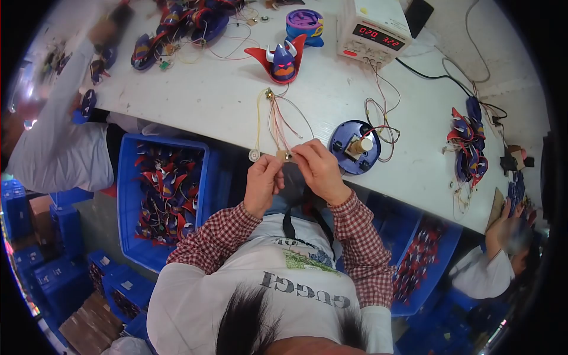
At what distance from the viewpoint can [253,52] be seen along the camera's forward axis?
0.298 m

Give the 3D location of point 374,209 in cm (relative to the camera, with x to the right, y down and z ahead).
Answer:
(46.8, 15.4, 77.2)

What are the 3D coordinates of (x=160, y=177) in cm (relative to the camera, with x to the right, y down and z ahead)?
(-42.0, 0.1, 56.0)

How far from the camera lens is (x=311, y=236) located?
0.420 meters

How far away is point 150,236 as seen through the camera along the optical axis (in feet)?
2.016

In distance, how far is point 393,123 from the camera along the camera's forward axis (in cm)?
36.1

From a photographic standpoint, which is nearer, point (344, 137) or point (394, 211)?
point (344, 137)

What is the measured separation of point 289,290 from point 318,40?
50.3 cm

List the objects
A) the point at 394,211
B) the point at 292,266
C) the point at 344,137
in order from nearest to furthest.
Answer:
the point at 292,266, the point at 344,137, the point at 394,211

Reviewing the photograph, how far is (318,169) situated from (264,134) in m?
0.142

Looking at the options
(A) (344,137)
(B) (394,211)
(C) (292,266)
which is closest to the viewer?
(C) (292,266)

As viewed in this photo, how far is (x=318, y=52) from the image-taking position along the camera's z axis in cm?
35.2

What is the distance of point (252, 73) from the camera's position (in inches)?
14.02

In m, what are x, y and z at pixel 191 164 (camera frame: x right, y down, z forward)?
(-0.321, -0.048, 0.636)

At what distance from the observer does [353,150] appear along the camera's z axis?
0.340 metres

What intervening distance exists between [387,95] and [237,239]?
0.483m

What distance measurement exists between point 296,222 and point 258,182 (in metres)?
0.168

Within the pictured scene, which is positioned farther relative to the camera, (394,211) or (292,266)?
(394,211)

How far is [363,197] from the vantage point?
0.605 meters

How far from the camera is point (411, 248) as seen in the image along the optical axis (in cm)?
60.2

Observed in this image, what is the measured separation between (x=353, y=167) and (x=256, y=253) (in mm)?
251

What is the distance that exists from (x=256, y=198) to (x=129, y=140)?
612 millimetres
